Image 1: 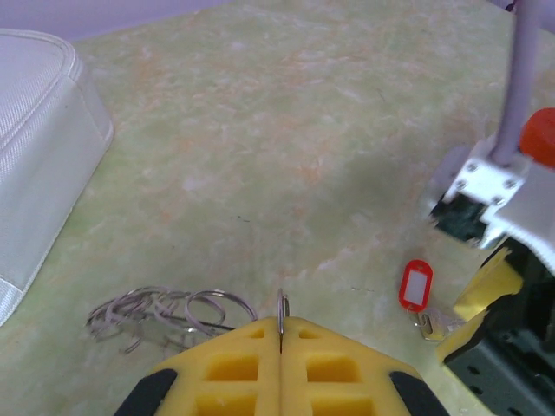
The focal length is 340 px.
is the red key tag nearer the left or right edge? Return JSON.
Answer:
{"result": "right"}
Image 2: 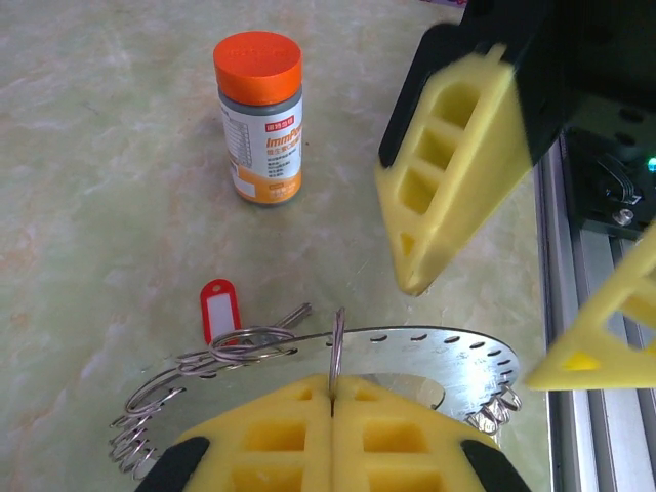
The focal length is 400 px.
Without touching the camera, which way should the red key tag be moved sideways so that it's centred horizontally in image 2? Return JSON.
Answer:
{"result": "right"}
